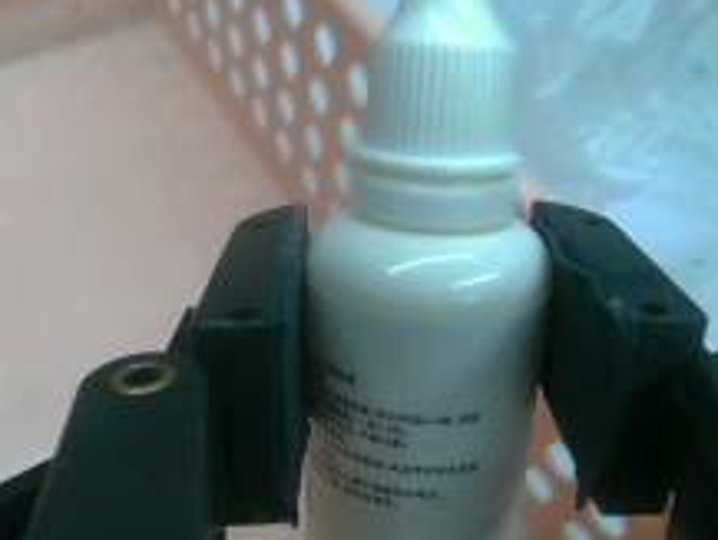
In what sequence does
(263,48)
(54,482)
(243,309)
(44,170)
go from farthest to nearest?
1. (44,170)
2. (263,48)
3. (243,309)
4. (54,482)

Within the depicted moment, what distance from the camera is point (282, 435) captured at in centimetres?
8.3

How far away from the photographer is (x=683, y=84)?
11.09 inches

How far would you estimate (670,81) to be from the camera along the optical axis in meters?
0.282

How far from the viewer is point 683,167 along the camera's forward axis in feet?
0.846

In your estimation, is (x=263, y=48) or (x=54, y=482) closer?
(x=54, y=482)

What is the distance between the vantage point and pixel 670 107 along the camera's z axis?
0.273 m

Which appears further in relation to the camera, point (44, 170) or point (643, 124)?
point (643, 124)

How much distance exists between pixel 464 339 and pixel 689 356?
0.027 metres

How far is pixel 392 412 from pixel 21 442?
4.94 inches

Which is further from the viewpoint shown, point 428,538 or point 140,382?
point 428,538

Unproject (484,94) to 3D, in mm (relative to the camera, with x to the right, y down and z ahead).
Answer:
(16, -22, 93)

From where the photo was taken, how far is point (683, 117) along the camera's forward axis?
27.1 centimetres

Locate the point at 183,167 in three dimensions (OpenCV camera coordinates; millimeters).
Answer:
(-56, -33, 235)

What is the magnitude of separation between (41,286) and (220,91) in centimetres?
8.6

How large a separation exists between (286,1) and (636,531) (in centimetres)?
14.5

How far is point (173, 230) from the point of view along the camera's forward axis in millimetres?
221

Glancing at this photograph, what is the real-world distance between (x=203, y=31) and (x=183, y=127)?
3.1 cm

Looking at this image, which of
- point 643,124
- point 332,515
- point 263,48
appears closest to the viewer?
point 332,515

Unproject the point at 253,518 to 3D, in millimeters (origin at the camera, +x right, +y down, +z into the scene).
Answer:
(-13, 30, 85)

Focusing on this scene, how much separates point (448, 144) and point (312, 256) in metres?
0.024

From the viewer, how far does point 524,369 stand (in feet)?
0.319

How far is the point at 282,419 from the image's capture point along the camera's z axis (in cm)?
8.3
